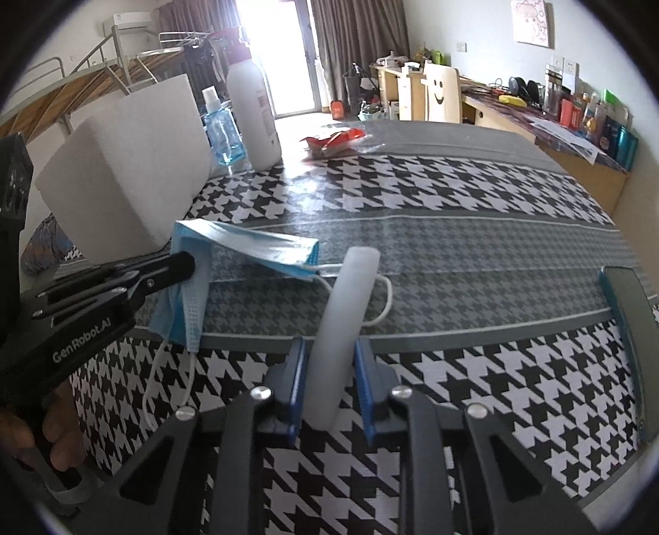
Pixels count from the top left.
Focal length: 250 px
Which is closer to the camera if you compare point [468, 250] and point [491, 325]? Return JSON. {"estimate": "point [491, 325]"}
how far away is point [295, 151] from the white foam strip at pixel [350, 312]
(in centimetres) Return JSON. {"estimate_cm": 27.5}
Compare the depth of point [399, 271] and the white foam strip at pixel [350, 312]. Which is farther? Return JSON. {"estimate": "point [399, 271]"}
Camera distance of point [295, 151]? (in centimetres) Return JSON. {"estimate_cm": 31.6}
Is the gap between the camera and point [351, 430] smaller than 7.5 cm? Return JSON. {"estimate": false}
